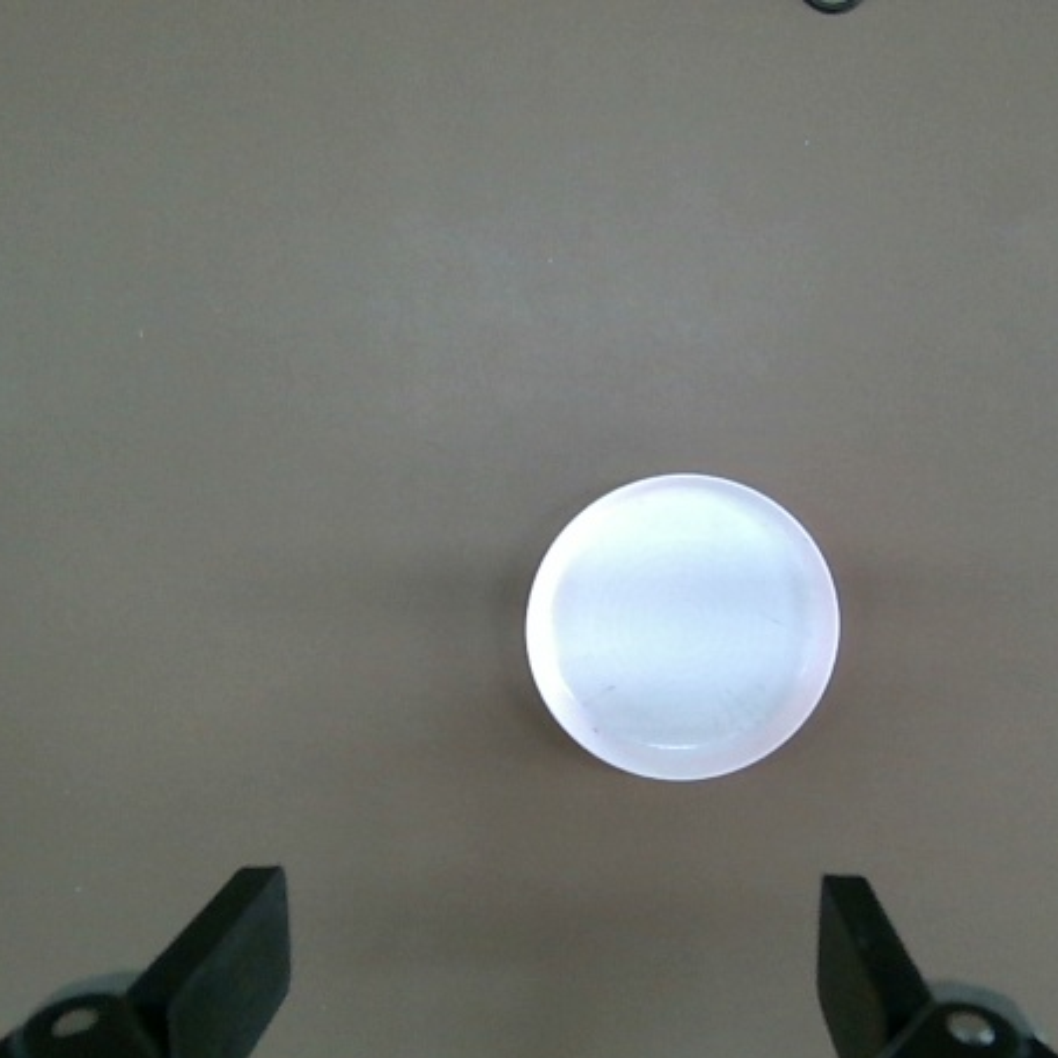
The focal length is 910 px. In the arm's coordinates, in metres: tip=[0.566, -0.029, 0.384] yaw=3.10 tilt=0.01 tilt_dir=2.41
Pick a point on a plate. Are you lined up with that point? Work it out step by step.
Plate: pixel (679, 607)
Going straight down, the gripper lands at: (591, 586)
Error right in the image ≈ 0.053 m
Error up in the image ≈ -0.013 m
Image right, in the arm's axes = (cos(yaw), sin(yaw)) = (cos(3.10), sin(3.10)) = (-0.999, 0.042)
Image up, in the arm's axes = (-sin(yaw), cos(yaw)) = (-0.042, -0.999)
Move = error right × image right + error up × image up = 0.053 × (-0.999, 0.042) + (-0.013) × (-0.042, -0.999) = (-0.052, 0.015) m
Target = tip + move = (0.566, -0.029) + (-0.052, 0.015) = (0.514, -0.014) m
Distance to move = √((-0.052)² + 0.015²) = 0.054 m
Lined up (within 0.02 m)? 0.054 ≥ 0.02, so no
